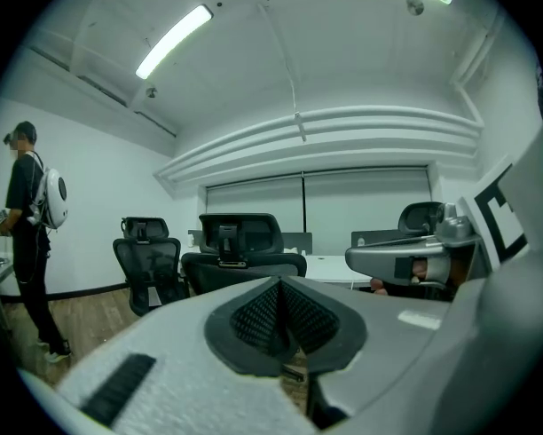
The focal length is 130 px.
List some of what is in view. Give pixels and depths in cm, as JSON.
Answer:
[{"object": "office chair", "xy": [240, 249], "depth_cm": 42.0}]

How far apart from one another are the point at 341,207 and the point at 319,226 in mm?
344

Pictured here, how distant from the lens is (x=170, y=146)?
224.1cm

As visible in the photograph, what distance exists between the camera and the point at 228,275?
0.437 m

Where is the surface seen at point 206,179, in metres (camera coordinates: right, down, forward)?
(-1.067, -0.613, 2.016)

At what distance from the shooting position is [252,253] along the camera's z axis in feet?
1.465

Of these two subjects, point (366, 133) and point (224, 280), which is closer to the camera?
point (224, 280)

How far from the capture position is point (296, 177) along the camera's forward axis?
5.533 ft

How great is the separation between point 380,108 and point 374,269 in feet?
4.414

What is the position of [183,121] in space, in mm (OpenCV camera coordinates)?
(-1814, -1957, 2079)

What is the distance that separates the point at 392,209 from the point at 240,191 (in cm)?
204.9

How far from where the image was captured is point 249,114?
5.613 feet

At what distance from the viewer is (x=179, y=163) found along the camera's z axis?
1762 millimetres

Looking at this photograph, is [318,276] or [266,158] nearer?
[318,276]

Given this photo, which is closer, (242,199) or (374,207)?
(374,207)

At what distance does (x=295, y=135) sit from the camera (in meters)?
1.180

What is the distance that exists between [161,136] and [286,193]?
2789 mm

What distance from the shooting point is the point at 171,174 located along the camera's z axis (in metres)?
1.975
